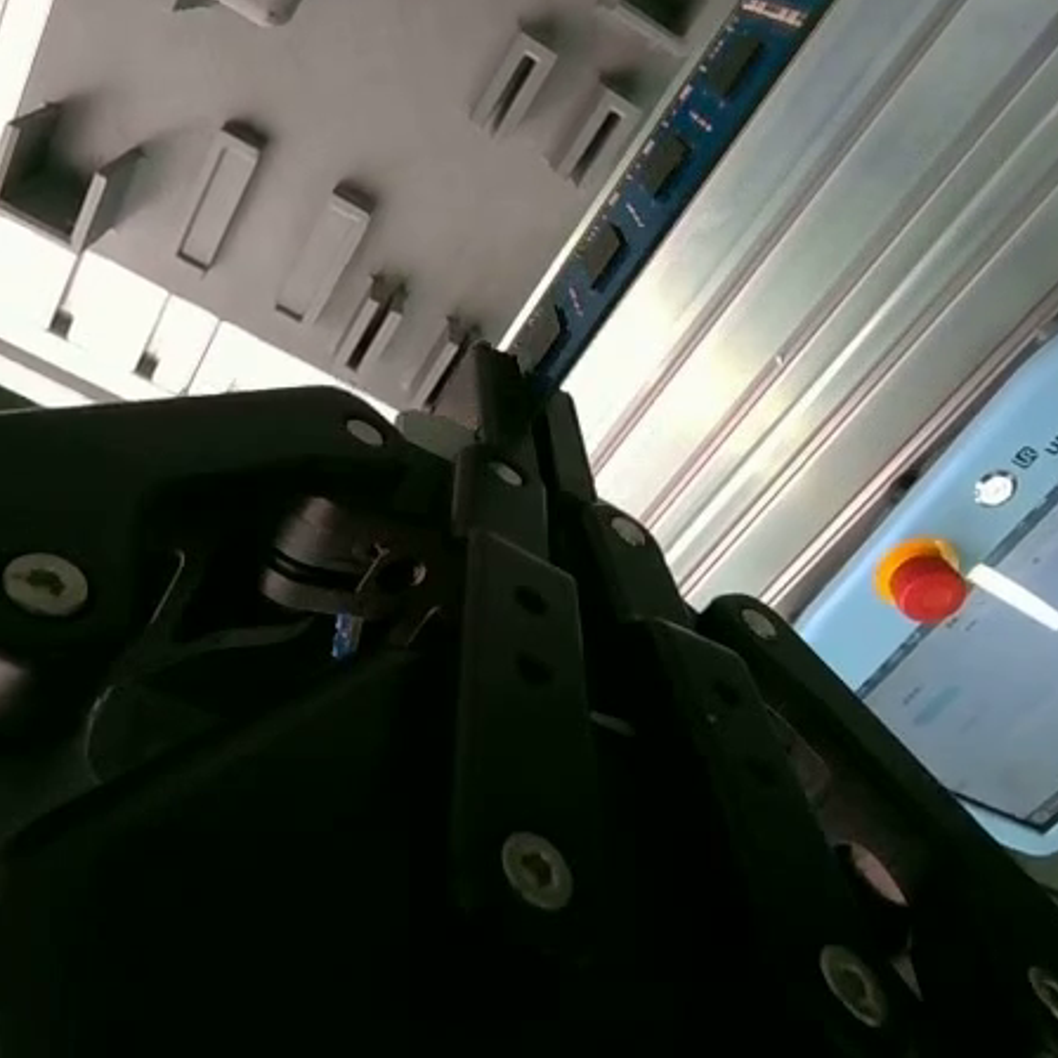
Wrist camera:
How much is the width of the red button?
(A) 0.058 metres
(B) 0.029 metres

B

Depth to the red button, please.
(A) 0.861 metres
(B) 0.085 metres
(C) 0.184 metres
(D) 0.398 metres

D

